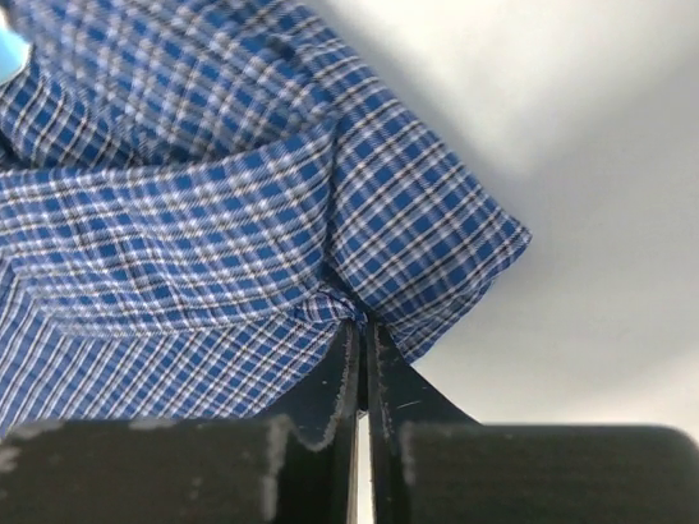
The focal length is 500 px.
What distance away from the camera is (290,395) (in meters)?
0.091

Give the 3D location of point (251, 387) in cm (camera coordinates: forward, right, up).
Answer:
(17.1, -3.3, -4.3)

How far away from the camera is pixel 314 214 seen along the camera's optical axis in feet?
0.454

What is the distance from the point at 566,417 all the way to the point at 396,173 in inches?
3.75

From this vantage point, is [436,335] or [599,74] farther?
[436,335]

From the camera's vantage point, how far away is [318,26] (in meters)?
0.135

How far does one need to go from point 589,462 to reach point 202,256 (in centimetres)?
13.6

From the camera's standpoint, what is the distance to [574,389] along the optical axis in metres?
0.152

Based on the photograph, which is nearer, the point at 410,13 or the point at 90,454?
the point at 90,454

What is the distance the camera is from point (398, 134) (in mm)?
132

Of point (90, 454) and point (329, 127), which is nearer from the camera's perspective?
point (90, 454)

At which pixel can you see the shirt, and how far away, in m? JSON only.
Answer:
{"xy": [171, 220], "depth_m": 0.149}

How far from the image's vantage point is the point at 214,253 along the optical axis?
151 mm

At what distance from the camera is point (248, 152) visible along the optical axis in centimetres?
13.3

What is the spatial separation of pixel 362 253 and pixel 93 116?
0.310 feet

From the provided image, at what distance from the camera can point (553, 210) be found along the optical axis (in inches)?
5.30

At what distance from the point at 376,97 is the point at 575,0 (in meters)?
0.052

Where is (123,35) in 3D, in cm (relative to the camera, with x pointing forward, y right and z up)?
(14.1, -6.2, 6.3)
